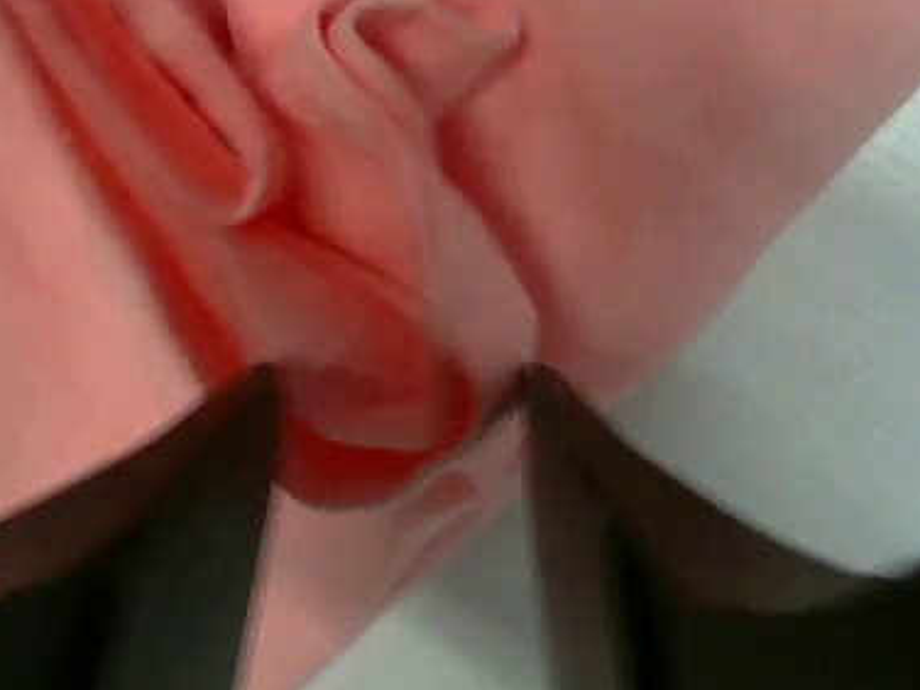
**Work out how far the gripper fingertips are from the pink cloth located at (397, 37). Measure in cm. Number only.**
6.7

